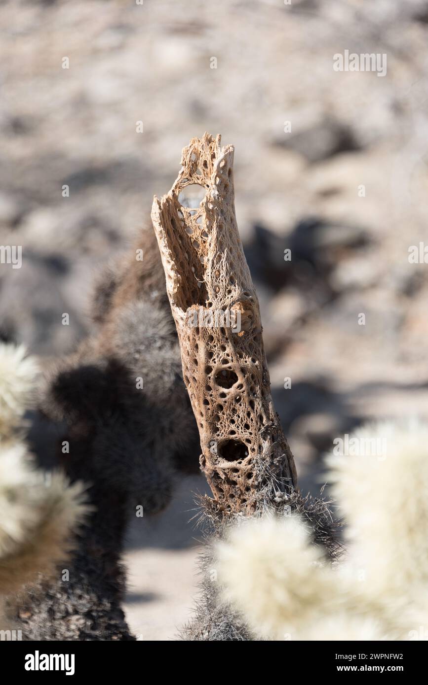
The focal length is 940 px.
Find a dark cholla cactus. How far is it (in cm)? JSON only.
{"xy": [113, 444], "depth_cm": 104.5}
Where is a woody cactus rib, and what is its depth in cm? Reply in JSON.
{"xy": [220, 331], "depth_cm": 78.2}
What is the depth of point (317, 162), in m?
1.385
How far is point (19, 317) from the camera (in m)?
1.302
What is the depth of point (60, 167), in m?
1.398
